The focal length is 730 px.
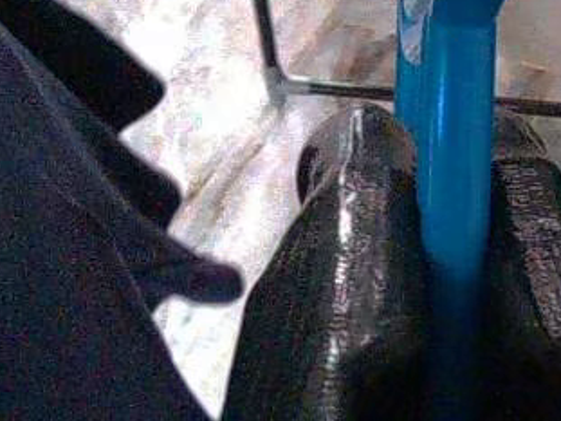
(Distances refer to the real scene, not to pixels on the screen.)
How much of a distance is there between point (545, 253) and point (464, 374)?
14mm

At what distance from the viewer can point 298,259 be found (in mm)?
65

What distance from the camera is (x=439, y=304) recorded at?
0.065 meters

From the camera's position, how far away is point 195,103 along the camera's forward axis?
3.031 ft

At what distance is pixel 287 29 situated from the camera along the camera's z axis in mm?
933

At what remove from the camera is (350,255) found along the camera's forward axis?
0.062 metres

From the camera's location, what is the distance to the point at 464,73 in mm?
61

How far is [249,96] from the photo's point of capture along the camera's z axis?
2.986 feet

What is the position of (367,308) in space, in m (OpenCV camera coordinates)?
(0.007, 0.007, 0.058)

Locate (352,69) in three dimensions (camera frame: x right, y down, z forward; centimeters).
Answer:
(8.8, -17.4, 89.7)

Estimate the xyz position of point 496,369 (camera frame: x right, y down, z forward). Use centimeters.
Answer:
(1.8, 1.3, 6.2)

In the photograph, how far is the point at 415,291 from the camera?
0.199ft

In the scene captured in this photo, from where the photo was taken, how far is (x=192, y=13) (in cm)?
97.0

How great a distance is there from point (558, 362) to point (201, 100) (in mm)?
888
